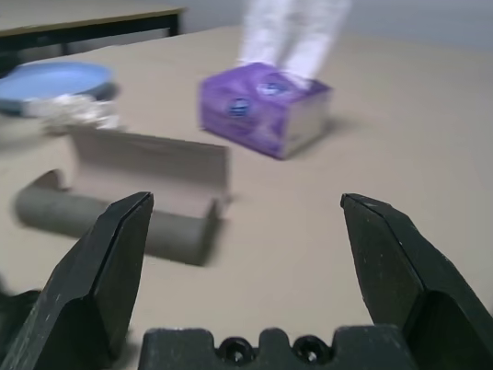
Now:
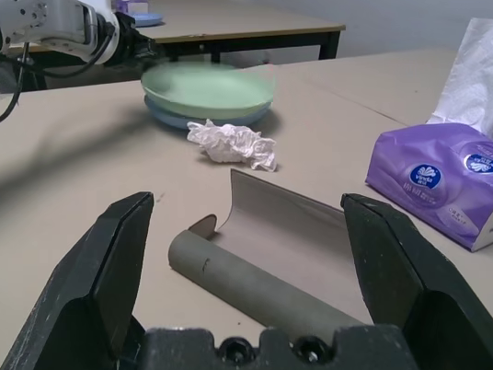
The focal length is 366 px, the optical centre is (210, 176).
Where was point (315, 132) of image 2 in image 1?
[156, 96]
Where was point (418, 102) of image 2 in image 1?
hidden
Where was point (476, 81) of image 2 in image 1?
[262, 27]
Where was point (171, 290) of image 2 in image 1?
[21, 242]
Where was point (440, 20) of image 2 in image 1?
out of view
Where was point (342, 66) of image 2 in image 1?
[181, 41]
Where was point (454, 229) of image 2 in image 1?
[267, 145]
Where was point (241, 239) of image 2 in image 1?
[89, 188]
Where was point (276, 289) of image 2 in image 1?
hidden
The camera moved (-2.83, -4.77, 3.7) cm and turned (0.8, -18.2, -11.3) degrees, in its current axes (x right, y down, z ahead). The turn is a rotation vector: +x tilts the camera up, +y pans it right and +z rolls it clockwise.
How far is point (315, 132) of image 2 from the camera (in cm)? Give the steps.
In image 1: (156, 96)
Lens distortion: small
Without the rotation = (156, 96) rotated by (-0.8, 18.2, 11.3) degrees = (289, 103)
Disparity in y = 103 - 132 = -29 px
Pixels from centre = 103 - 176 = -73 px
Depth = (focal length * move down - pixels from centre * move ahead) / disparity = (366 * (-4.77) - (-73) * 3.7) / (-29) = (-1745.82 - (-270.1)) / (-29) = -1475.72 / (-29) = 50.9 cm
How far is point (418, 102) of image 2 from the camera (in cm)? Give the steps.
In image 1: hidden, so can't triangulate
Depth ≈ 63.5 cm
